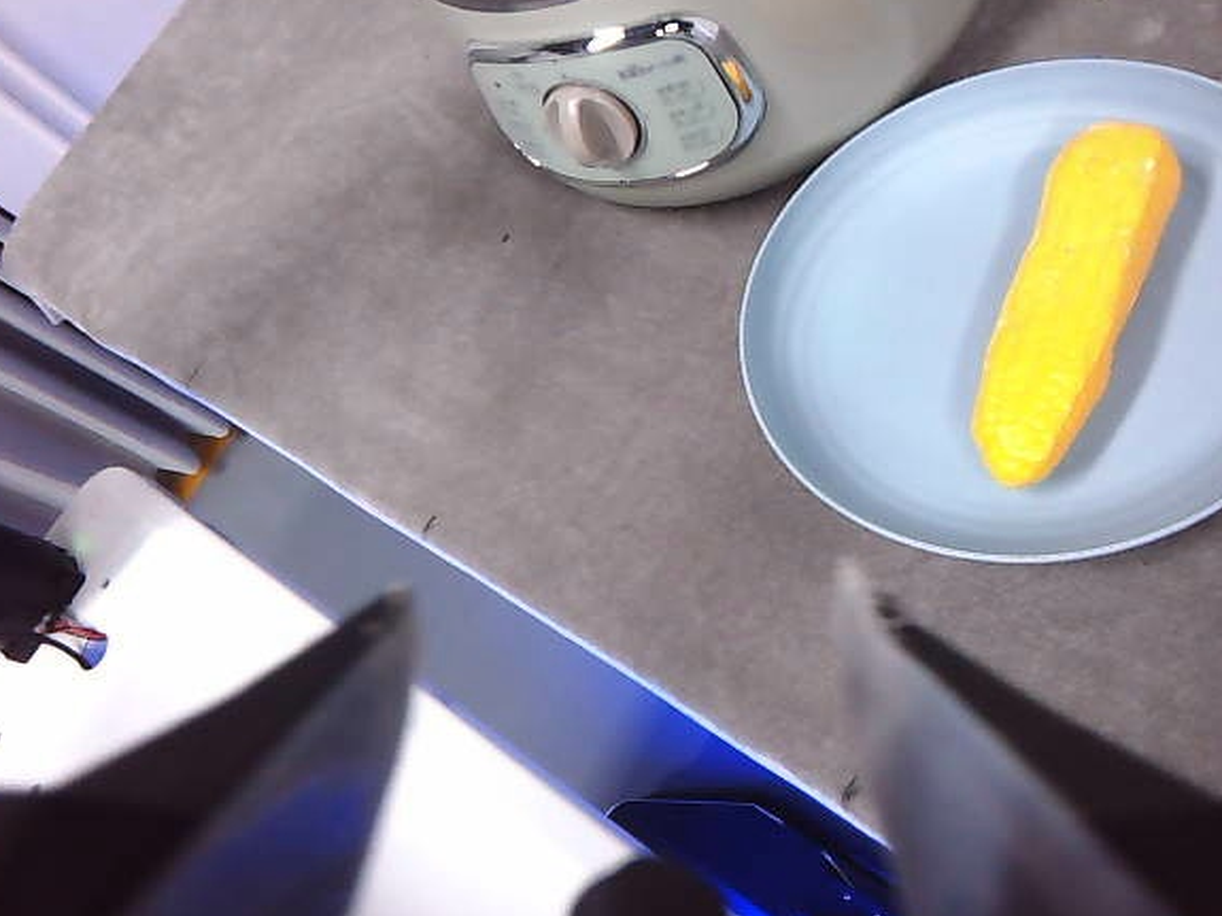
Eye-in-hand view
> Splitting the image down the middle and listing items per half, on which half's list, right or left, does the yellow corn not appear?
Left
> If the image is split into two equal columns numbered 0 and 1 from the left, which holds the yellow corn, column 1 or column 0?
Column 1
